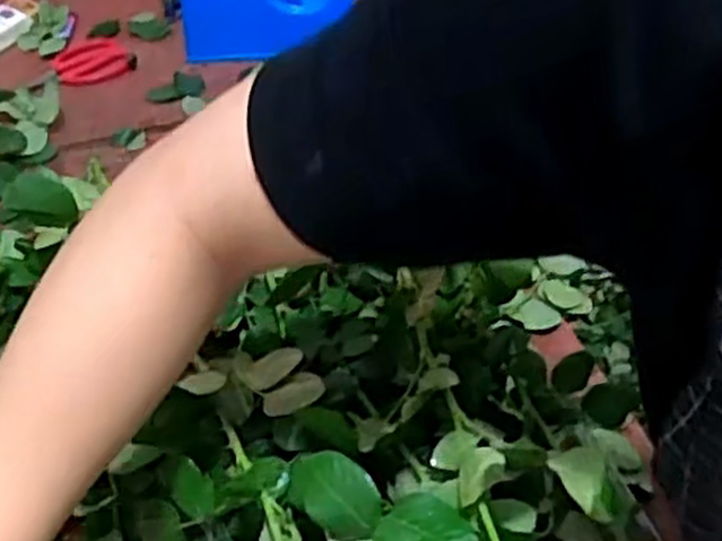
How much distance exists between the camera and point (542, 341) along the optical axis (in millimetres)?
711

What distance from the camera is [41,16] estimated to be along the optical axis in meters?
1.120

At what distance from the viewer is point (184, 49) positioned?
1.091 m

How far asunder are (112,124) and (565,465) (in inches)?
27.91

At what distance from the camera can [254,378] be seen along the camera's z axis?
0.488 metres

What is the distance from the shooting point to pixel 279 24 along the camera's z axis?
3.396 feet

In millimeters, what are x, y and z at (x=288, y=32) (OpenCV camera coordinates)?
(-91, -285, 1045)

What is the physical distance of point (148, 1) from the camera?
1383 mm

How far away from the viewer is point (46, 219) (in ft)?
1.875

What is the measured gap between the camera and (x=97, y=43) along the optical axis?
41.29 inches

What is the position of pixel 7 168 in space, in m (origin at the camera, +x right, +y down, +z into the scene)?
(-0.367, -0.105, 0.869)

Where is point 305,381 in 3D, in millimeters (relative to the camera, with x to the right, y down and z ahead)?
(-32, 60, 472)

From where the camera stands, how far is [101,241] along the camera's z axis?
13.99 inches
